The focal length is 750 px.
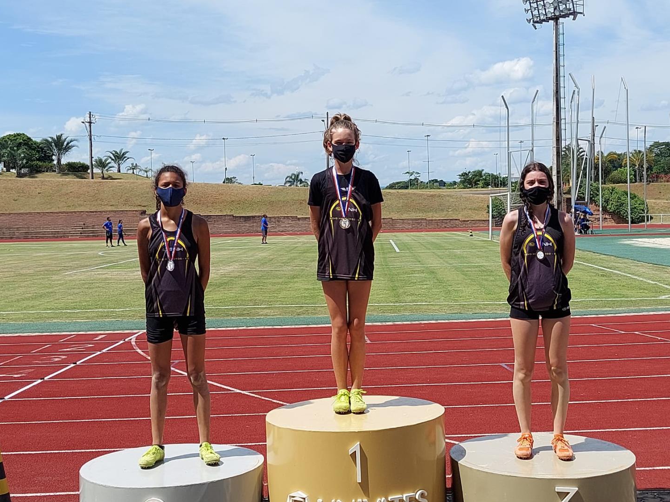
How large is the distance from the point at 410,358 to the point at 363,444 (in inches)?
216

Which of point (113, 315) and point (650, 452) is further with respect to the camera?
point (113, 315)

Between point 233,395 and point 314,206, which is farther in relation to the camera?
point 233,395

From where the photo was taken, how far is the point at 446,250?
3159 centimetres

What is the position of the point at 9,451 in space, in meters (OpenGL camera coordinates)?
(-2.64, -1.63, -6.10)

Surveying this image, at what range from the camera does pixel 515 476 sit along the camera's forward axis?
3947 millimetres

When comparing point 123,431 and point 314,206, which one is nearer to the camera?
point 314,206

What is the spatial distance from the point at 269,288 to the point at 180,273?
13.7 meters

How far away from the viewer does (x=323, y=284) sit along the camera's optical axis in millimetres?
5070

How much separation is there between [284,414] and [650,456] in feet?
9.43

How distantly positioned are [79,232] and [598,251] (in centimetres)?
4309

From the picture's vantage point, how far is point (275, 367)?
902 centimetres

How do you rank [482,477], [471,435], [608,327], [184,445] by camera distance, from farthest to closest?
[608,327], [471,435], [184,445], [482,477]

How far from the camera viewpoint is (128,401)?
7.71m

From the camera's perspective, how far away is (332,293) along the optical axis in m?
4.94

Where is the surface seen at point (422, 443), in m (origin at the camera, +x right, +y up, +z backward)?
(0.49, -1.08, -4.22)

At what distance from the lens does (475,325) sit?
39.2ft

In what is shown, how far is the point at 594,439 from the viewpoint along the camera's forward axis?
464 cm

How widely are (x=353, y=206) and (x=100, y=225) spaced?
6042cm

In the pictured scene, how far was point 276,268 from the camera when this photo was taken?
24312mm

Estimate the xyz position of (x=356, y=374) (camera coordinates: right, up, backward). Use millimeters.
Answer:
(143, -816, -4968)

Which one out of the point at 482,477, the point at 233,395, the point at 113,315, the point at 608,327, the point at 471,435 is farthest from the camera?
the point at 113,315

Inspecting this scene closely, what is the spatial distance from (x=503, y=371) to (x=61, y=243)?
43.6 m
